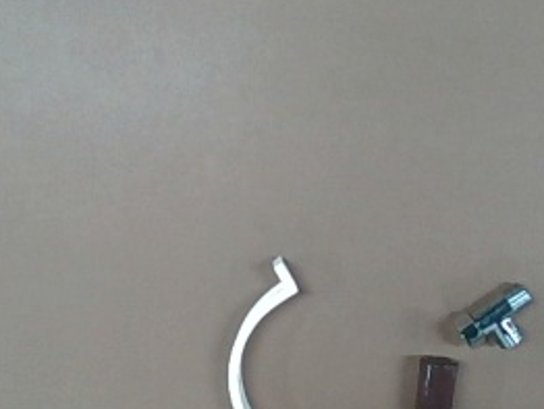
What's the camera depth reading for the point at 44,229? 62.7 centimeters
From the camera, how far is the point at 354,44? 60.7 centimeters
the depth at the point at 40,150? 62.4 centimeters
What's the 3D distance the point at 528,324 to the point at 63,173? 37.5 centimeters
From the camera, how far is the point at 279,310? 61.9 centimeters
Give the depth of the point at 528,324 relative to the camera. 60.9 centimeters
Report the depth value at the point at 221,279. 62.1 centimeters
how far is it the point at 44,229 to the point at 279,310 19.2 centimeters
